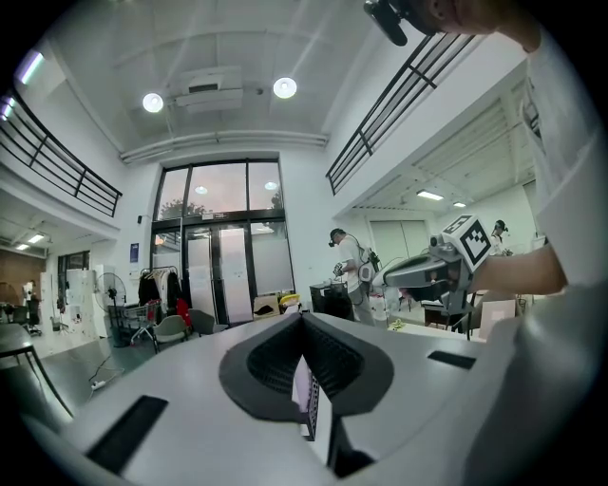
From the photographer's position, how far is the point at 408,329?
0.617m

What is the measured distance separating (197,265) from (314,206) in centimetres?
325.1

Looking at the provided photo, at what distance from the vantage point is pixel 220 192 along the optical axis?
3.436 m

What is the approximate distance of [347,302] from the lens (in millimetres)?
2362

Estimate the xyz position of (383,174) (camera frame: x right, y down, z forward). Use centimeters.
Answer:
(132.0, -109.1, 193.9)

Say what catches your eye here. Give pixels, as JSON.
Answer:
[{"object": "folder", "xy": [302, 392]}]

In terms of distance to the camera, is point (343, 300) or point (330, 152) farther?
point (330, 152)

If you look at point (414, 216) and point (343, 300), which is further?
point (414, 216)

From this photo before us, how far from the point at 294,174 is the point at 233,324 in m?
4.124

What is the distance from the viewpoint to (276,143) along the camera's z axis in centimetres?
371.1

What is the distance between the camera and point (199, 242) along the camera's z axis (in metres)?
3.029

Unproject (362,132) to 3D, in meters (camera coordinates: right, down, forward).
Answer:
(1.259, -2.222, 2.304)

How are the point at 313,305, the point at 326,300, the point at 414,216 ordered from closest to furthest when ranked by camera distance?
the point at 326,300, the point at 313,305, the point at 414,216

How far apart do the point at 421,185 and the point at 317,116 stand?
3.375m

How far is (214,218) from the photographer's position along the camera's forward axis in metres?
3.171

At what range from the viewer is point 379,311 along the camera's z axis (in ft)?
8.127

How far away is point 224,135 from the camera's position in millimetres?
3000

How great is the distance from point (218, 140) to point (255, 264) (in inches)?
137.53
